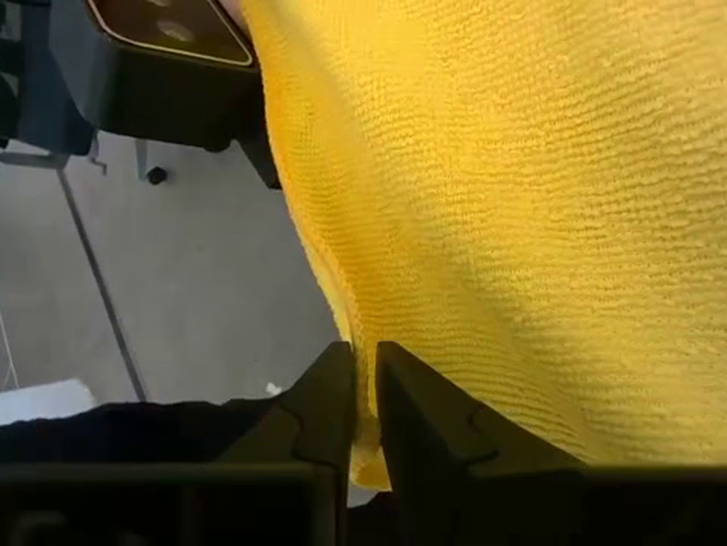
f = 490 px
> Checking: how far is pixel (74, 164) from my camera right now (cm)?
223.7 cm
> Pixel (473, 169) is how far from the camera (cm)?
11.1 cm
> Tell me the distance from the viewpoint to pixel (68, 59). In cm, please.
12.5 cm
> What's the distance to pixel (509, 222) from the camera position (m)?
0.107 m
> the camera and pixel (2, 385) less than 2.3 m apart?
No
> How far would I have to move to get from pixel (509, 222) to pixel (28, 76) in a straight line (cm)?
170.8 cm
